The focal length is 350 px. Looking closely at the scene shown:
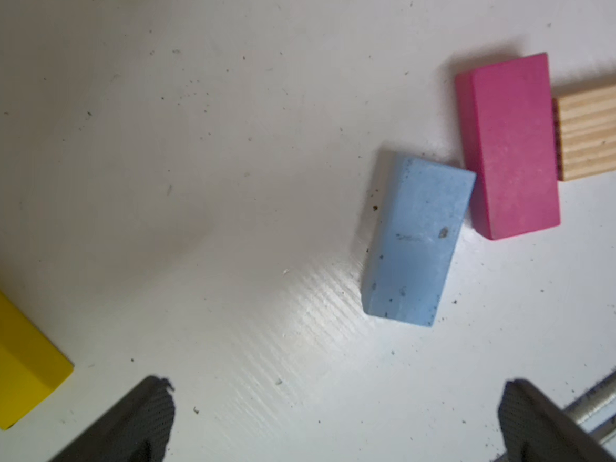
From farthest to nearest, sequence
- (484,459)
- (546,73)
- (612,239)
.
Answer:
(484,459), (612,239), (546,73)

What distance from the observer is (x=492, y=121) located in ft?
0.384

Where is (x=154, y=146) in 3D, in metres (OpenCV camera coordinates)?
(-0.058, -0.031, 0.137)

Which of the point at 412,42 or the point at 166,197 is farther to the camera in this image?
the point at 166,197

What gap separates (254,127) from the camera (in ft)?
0.436

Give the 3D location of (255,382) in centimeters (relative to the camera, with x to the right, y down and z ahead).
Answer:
(-2.2, 6.2, 16.6)

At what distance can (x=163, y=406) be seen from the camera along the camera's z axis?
0.327ft

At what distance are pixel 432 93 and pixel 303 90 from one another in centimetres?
4.9

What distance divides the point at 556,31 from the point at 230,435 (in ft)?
0.692

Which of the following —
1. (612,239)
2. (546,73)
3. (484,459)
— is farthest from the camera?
(484,459)

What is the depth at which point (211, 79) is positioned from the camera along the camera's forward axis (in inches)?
5.06

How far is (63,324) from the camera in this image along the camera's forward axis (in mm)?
161

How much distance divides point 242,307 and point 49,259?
0.079 metres

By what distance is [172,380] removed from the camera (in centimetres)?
16.7

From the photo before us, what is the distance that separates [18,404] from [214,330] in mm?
77

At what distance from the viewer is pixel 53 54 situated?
0.130 meters

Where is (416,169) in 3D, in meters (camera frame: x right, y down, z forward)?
(0.039, -0.021, 0.122)

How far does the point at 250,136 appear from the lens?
134mm

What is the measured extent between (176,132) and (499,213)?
0.410 feet

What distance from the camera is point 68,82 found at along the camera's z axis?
0.435 ft

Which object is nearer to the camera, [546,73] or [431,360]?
[546,73]

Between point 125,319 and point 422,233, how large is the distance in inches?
5.01
